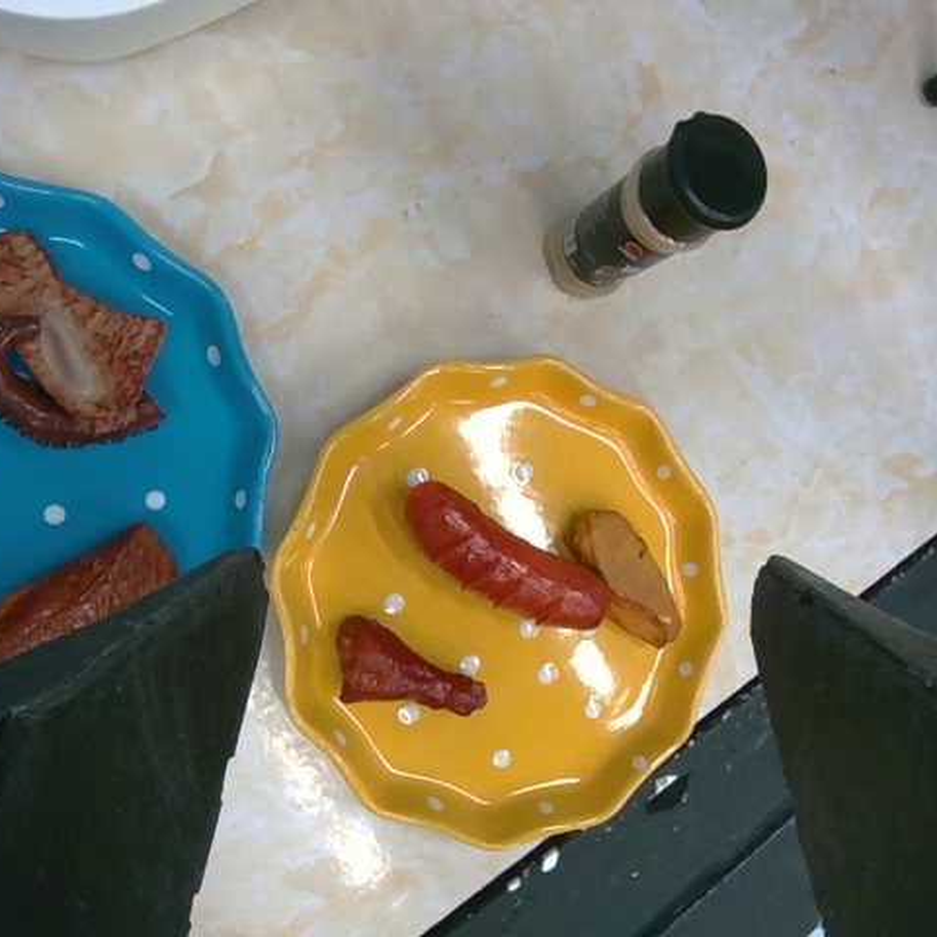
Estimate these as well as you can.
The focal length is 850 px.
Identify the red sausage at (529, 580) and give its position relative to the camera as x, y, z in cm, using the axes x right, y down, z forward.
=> (1.2, 4.3, 32.7)
